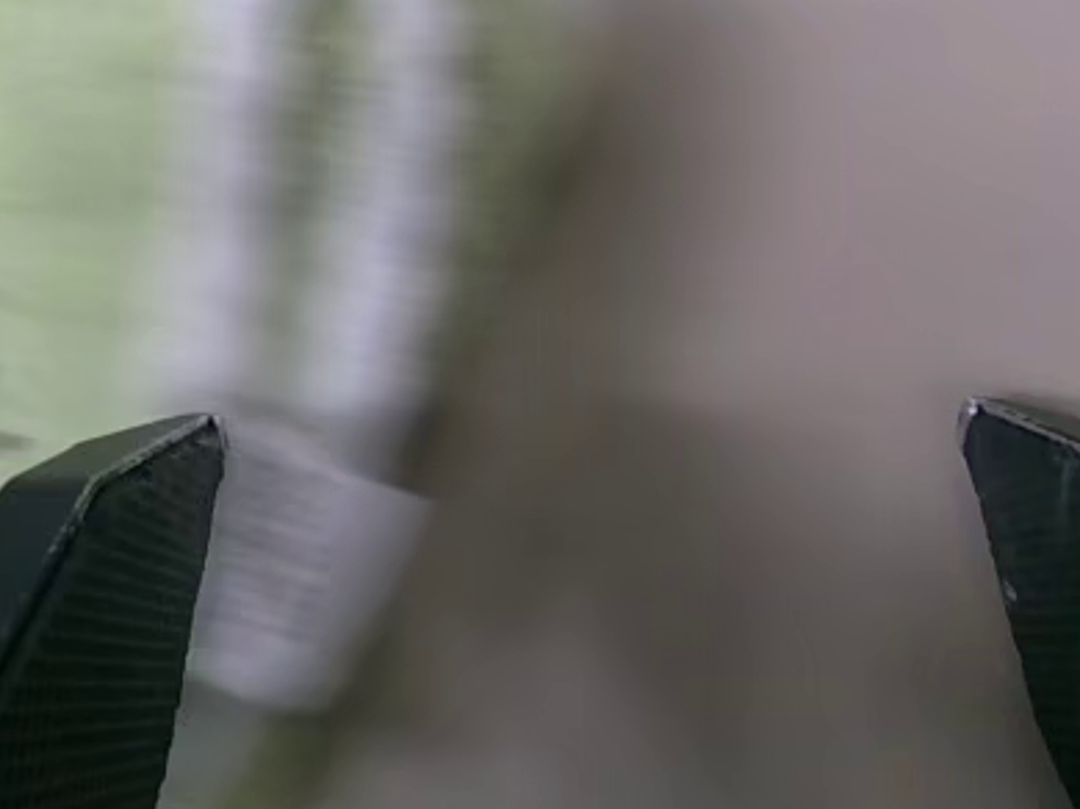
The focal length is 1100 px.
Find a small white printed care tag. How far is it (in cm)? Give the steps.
Position in the image: (314, 538)
Endpoints: (252, 703), (333, 461)
Size in the image = sqrt((333 - 252)^2 + (703 - 461)^2) = 255 px
Actual size: about 2.5 cm
Depth = focal length * actual size / size in the image = 1100 * 2.5 / 255 = 10.8 cm
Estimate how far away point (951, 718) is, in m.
0.091
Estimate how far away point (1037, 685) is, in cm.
8.7
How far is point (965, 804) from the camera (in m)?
0.088
